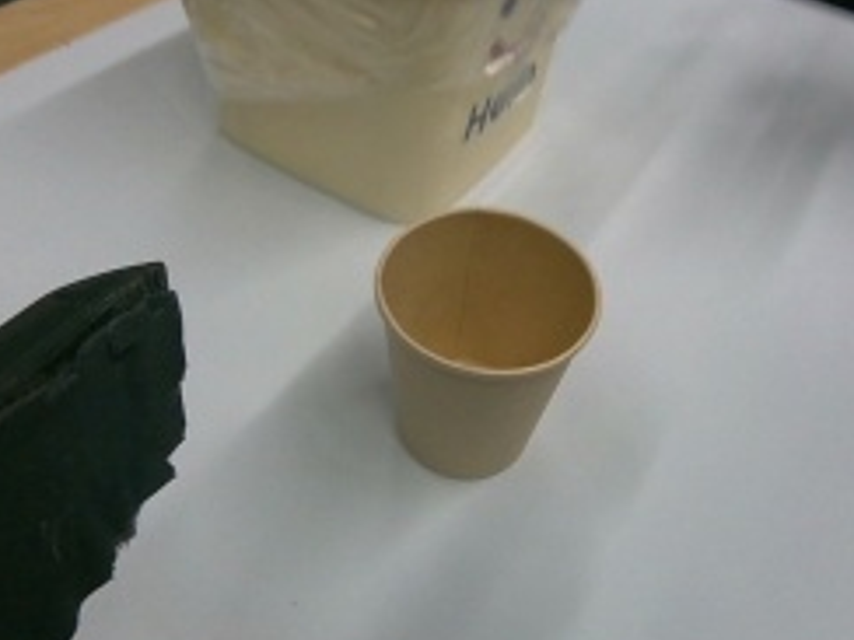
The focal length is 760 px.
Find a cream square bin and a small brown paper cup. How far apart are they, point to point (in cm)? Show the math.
Cream square bin: pixel (386, 40), depth ≈ 30.1 cm
Small brown paper cup: pixel (488, 333), depth ≈ 31.0 cm
Difference in the image plane ≈ 12.4 cm
Depth difference = 31.0 − 30.1 = 0.9 cm
Distance = √(difference in the image plane² + depth difference²) = √(12.4² + 0.9²) = 12.4 cm
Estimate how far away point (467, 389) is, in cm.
23.2
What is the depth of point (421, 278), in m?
0.280
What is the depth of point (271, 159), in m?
0.394
